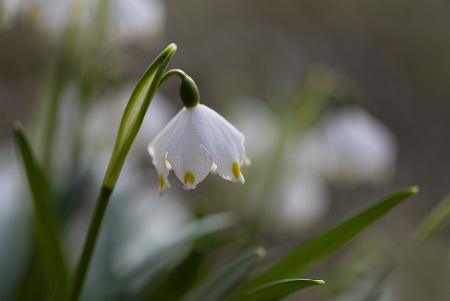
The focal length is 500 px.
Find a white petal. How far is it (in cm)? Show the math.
Position in the image: (160, 146)
Endpoints: (158, 192), (183, 107)
Apparent size = sqrt((183 - 158)^2 + (192 - 107)^2) = 89 px
Actual size: about 2.1 cm
Distance = focal length * actual size / apparent size = 500 * 2.1 / 89 = 11.8 cm
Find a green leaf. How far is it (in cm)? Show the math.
Position in the image: (330, 240)
Endpoints: (247, 287), (417, 187)
Apparent size = sqrt((417 - 247)^2 + (287 - 187)^2) = 197 px
Actual size: about 5.3 cm
Distance = focal length * actual size / apparent size = 500 * 5.3 / 197 = 13.5 cm
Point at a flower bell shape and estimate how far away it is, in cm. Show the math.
Position in the image: (197, 144)
Endpoints: (173, 118), (241, 184)
Apparent size = sqrt((241 - 173)^2 + (184 - 118)^2) = 95 px
Actual size: about 2.2 cm
Distance = focal length * actual size / apparent size = 500 * 2.2 / 95 = 11.6 cm
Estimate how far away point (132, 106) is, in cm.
11.7
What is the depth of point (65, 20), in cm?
18.0
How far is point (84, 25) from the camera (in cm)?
19.3
